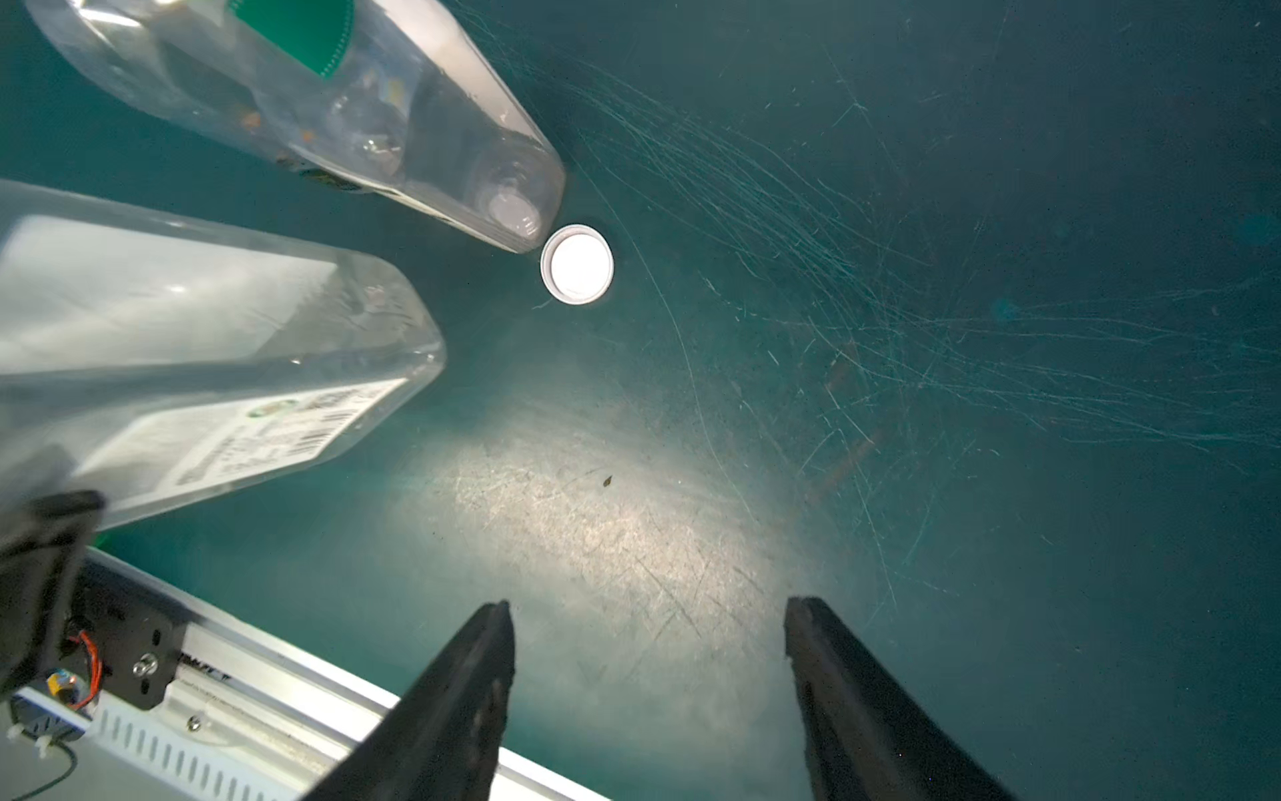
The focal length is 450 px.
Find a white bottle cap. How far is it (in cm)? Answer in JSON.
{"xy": [576, 254], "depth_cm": 26.5}
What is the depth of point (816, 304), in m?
0.251
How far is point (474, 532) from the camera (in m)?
0.282
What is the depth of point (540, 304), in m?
0.270
